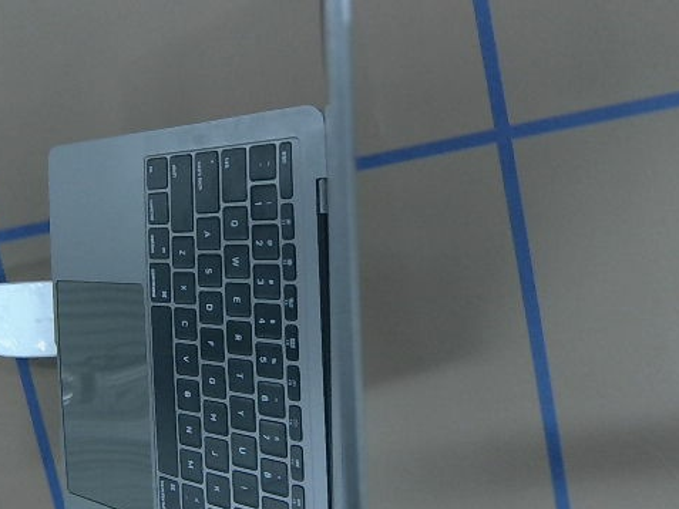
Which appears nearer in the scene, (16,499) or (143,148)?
(143,148)

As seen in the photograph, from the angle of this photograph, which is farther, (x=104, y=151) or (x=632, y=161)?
(x=632, y=161)

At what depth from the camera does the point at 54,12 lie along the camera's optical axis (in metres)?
0.475

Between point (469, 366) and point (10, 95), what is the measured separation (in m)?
0.400

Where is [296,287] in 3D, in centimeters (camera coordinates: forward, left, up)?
(27.1, 1.8, -1.4)

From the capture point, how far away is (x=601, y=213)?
46.6 cm

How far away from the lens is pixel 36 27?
47.8cm

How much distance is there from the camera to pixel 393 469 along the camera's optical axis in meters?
0.505

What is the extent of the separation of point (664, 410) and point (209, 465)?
340 millimetres

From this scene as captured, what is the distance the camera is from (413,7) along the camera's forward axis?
45.5cm

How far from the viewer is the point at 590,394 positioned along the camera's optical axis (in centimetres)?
48.4

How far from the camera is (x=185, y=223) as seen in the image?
0.303 metres

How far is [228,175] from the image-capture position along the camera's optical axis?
289 mm

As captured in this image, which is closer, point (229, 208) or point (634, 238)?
point (229, 208)

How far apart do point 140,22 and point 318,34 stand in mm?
131

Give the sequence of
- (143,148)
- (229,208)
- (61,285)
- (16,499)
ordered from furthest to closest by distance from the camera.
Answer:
(16,499)
(61,285)
(143,148)
(229,208)

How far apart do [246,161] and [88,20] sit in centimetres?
27.4

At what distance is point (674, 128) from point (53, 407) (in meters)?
0.506

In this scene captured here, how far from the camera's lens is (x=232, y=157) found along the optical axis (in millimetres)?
288

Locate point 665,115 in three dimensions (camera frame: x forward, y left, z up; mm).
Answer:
(452, -217, 93)

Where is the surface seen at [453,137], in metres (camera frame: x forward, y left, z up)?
(0.466, -0.079, 0.082)

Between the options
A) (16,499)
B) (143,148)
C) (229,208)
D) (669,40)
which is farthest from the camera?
(16,499)

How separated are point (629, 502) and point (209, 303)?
0.369 m
